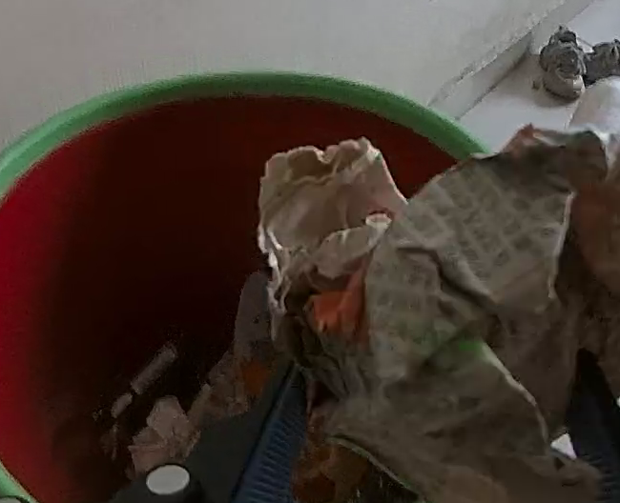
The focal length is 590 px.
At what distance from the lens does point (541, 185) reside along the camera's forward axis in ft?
0.281

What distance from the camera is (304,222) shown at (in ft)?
0.395

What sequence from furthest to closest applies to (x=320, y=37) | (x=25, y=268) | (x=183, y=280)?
(x=320, y=37)
(x=183, y=280)
(x=25, y=268)

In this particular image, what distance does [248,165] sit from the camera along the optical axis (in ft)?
1.029

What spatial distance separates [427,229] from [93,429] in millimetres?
296

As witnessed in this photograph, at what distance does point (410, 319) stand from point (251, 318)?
296 mm

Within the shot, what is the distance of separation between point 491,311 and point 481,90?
3.380 ft

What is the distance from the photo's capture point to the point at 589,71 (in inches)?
42.43

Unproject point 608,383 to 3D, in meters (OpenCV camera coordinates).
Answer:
(0.052, 0.024, 0.092)

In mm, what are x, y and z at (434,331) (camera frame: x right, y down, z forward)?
(18, 12, 83)

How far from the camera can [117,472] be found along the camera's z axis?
31.3cm

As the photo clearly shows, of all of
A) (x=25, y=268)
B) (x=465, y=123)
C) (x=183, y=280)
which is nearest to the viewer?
(x=25, y=268)

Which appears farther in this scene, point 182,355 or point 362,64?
point 362,64

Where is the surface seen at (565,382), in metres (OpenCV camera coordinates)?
(0.045, 0.025, 0.097)

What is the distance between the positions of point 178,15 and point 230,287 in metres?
0.198

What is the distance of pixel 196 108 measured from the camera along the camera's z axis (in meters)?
0.289

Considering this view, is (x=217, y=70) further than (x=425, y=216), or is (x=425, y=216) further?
(x=217, y=70)

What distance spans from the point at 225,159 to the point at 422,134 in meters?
0.110

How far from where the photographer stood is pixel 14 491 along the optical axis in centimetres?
15.1

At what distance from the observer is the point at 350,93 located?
0.904ft

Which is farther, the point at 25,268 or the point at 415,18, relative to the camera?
the point at 415,18

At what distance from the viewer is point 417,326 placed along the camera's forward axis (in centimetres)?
8.4

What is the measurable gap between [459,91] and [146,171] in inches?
29.81
